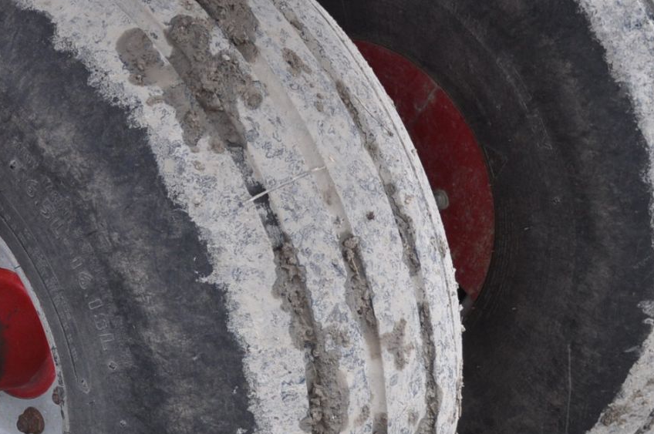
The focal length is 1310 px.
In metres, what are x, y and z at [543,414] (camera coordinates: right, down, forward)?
(0.37, 0.34, 2.29)

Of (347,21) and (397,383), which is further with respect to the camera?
(347,21)

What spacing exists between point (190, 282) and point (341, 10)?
1.10 meters

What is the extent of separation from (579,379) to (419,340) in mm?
747

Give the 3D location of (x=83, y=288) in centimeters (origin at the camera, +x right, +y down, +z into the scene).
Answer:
(-28, 8, 149)

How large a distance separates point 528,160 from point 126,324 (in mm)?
978

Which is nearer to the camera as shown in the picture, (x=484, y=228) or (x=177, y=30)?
(x=177, y=30)

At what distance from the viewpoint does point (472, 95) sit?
2282 millimetres

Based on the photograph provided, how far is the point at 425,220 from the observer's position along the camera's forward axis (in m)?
1.63

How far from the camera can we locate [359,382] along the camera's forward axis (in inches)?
58.6

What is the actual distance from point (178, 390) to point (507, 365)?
99 centimetres

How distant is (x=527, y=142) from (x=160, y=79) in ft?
3.03

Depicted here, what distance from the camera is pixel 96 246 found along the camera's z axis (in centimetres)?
147

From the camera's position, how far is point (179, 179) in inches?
56.5

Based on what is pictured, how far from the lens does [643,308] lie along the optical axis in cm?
216

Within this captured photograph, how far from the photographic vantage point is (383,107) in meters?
1.67

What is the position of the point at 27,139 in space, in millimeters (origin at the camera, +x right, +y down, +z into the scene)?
(-345, -91, 1492)

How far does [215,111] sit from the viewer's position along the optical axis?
1473 mm

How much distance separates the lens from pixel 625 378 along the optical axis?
2191mm

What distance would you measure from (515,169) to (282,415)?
0.94 metres

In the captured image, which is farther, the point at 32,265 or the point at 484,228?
the point at 484,228
